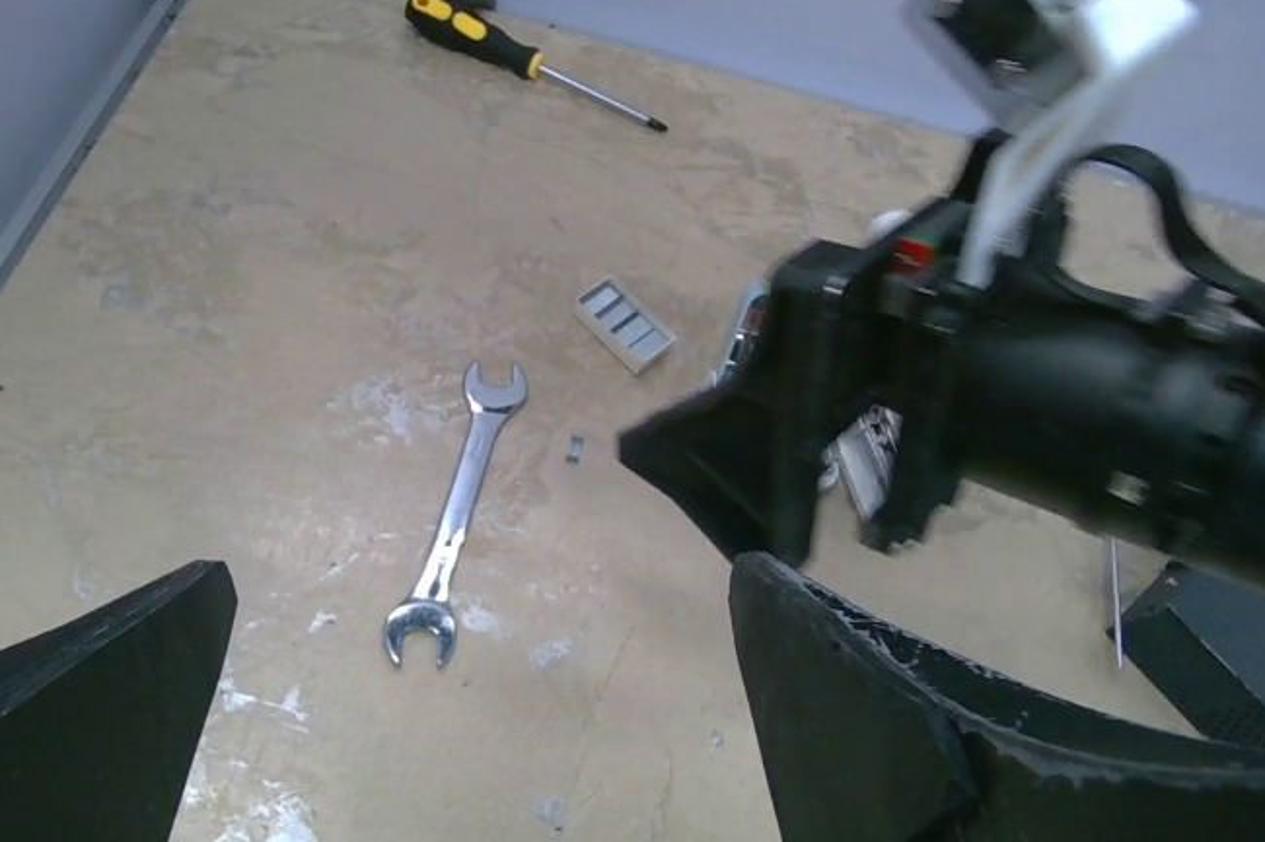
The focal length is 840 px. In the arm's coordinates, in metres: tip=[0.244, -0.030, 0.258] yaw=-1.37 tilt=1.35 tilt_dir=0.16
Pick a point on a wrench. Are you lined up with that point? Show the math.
Wrench: at (493, 401)
Spot straight below the gripper: (420, 769)
Offset right in the picture ≈ 0.028 m
Offset up in the picture ≈ 0.184 m
Picture right, in the arm's axes = (cos(yaw), sin(yaw)) = (cos(-1.37), sin(-1.37)) = (0.199, -0.980)
Picture up, in the arm's axes = (-sin(yaw), cos(yaw)) = (0.980, 0.199)
Move = offset right × picture right + offset up × picture up = 0.028 × (0.199, -0.980) + 0.184 × (0.980, 0.199) = (0.186, 0.009) m
New position = tip + move = (0.244, -0.030) + (0.186, 0.009) = (0.430, -0.021) m
Distance to move = √(0.186² + 0.009²) = 0.186 m
Lined up (within 0.02 m)? 0.186 ≥ 0.02, so no
